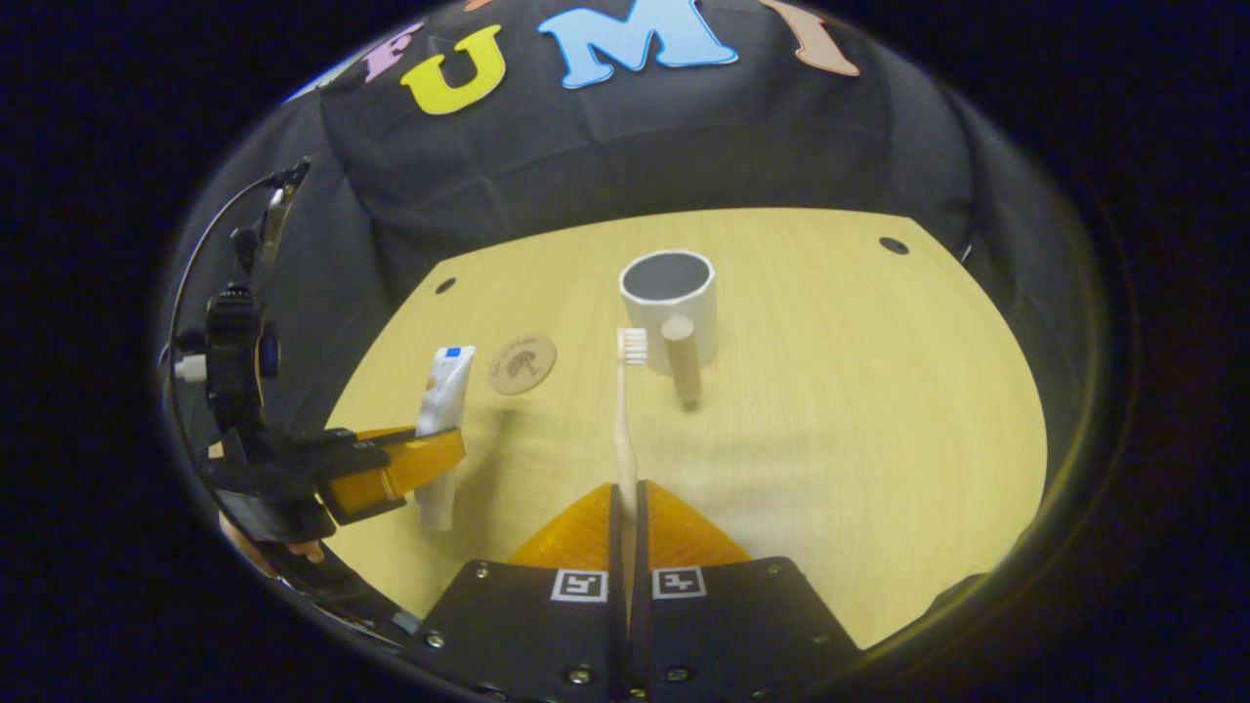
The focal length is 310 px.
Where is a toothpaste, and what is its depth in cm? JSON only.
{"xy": [440, 413], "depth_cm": 21.7}
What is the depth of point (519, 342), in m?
0.428
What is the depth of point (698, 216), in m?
0.546
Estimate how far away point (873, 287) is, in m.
0.327
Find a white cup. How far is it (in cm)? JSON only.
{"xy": [666, 276], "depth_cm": 32.5}
